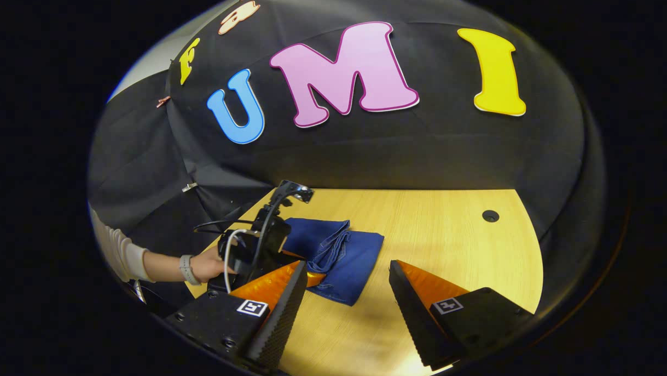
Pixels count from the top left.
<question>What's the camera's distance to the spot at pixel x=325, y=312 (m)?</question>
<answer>Maybe 0.286 meters.</answer>
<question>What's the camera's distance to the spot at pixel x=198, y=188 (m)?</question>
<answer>Maybe 0.851 meters.</answer>
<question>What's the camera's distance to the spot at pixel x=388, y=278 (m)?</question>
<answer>Maybe 0.322 meters.</answer>
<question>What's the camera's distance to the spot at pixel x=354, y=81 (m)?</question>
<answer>Maybe 0.359 meters.</answer>
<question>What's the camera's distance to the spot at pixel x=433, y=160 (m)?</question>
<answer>Maybe 0.433 meters.</answer>
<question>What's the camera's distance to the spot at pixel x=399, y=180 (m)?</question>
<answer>Maybe 0.540 meters.</answer>
